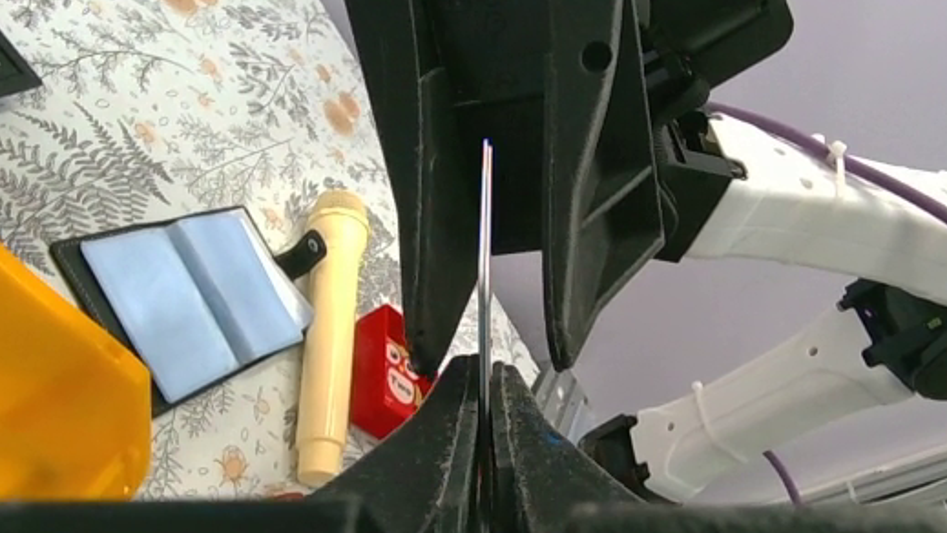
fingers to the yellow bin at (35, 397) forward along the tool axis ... 7.0 centimetres
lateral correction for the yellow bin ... left by 18.7 centimetres
